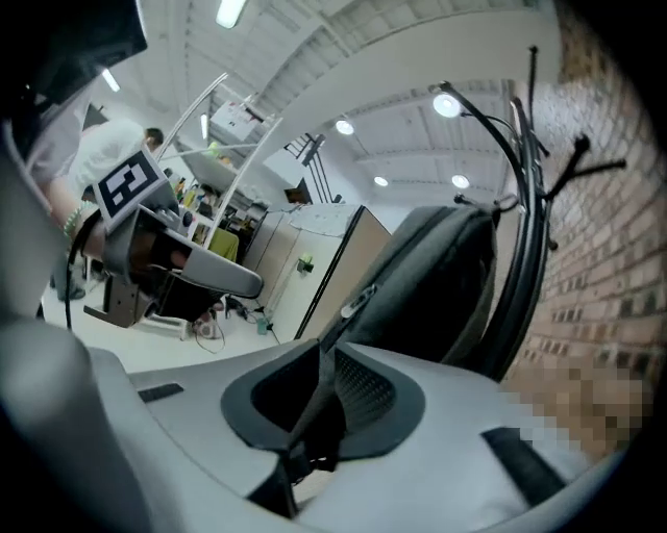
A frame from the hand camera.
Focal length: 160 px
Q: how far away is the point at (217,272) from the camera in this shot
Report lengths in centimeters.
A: Its depth is about 12.3 cm.
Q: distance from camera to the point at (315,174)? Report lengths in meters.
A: About 3.602 m.
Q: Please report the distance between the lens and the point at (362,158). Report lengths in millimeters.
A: Close to 4726 mm.
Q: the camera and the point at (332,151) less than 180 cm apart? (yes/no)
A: No
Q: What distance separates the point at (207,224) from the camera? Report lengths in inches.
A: 34.5 in.
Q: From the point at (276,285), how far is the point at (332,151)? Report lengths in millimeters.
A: It comes to 4303 mm.
